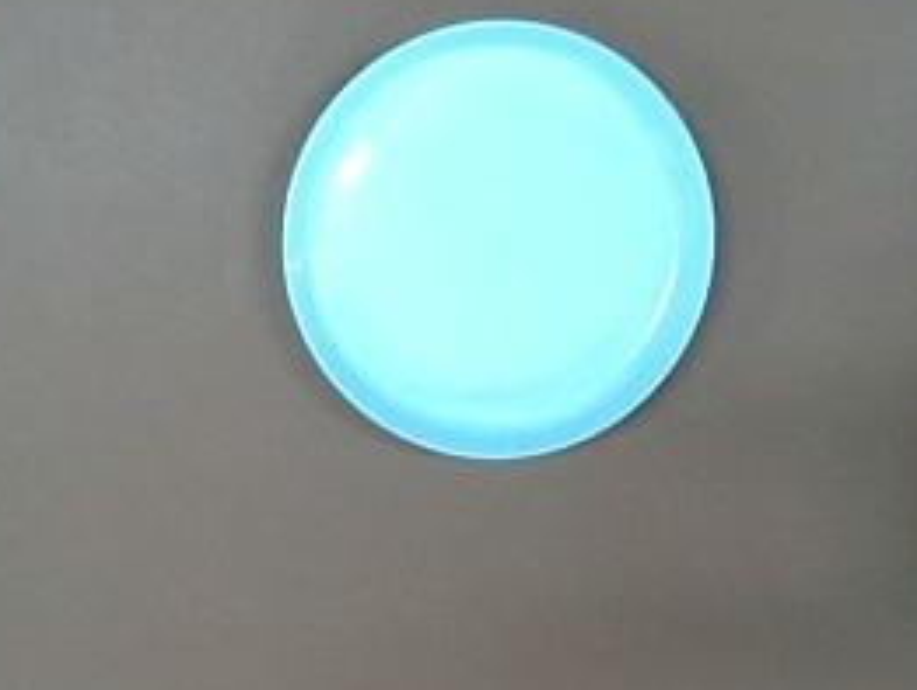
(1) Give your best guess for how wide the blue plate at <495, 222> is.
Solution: 18.5 cm
